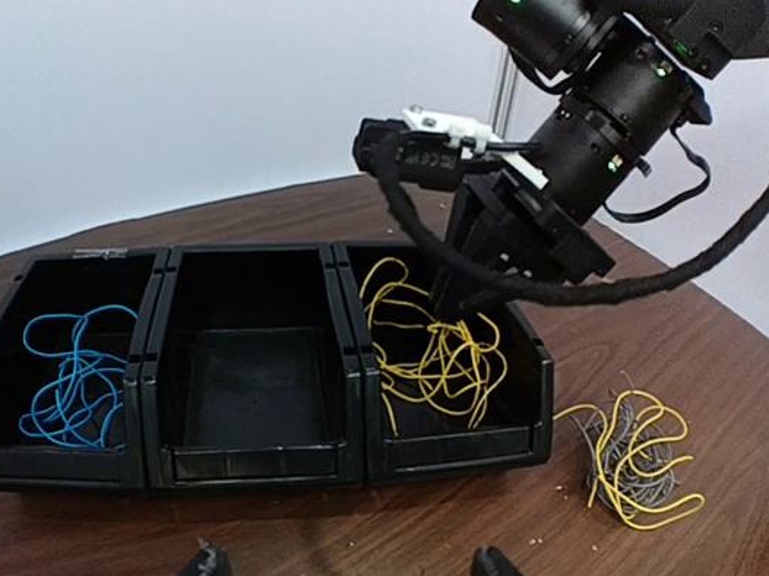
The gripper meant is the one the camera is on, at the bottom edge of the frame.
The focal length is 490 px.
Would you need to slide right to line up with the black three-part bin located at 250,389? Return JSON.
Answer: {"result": false}
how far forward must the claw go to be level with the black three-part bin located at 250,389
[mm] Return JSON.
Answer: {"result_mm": 234}
